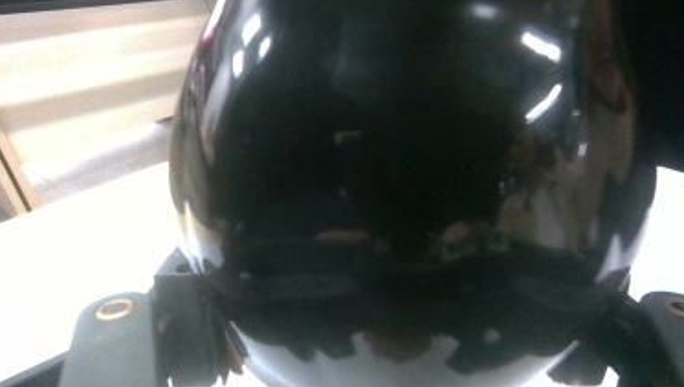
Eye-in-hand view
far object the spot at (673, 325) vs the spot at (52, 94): The spot at (52, 94)
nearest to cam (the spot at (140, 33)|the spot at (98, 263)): The spot at (98, 263)
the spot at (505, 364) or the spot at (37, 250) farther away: The spot at (37, 250)
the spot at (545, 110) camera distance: 4.9 centimeters
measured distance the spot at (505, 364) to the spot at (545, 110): 4.1 centimeters
